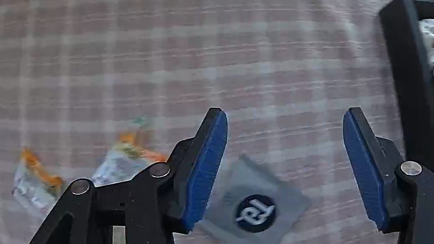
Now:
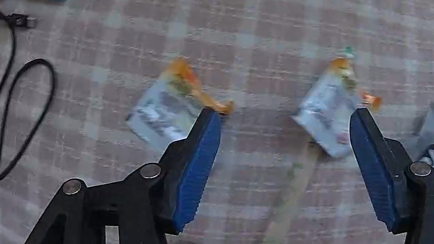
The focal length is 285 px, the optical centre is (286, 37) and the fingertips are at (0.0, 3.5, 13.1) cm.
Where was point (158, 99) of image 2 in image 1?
[23, 178]
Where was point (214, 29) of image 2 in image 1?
[44, 121]
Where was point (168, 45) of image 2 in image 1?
[21, 137]
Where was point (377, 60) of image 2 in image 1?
[175, 122]
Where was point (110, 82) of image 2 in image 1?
out of view
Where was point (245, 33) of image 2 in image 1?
[63, 120]
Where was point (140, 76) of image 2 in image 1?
[11, 162]
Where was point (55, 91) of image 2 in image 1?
out of view
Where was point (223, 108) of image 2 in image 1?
[55, 181]
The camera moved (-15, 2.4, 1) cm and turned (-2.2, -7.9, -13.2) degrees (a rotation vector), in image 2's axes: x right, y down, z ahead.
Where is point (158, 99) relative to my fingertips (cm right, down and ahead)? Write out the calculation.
Match in image 1: (23, 178)
Lens distortion: too large to triangulate
Estimated depth: about 17.2 cm
Right of the camera: about -8.4 cm
Down from the camera: about 4.1 cm
From the fingertips = (right, down, depth) - fingertips = (-8.4, 4.1, 17.2) - (0.0, 3.5, 13.1) = (-8.4, 0.6, 4.1) cm
Would the fingertips close on that exact spot? no
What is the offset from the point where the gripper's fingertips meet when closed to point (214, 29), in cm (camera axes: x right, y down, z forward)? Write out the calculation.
Match in image 1: (44, 121)
Lens distortion: too large to triangulate
Estimated depth: about 19.6 cm
Right of the camera: about -5.1 cm
Down from the camera: about -0.6 cm
From the fingertips = (right, down, depth) - fingertips = (-5.1, -0.6, 19.6) - (0.0, 3.5, 13.1) = (-5.1, -4.1, 6.5) cm
Would the fingertips close on that exact spot? no
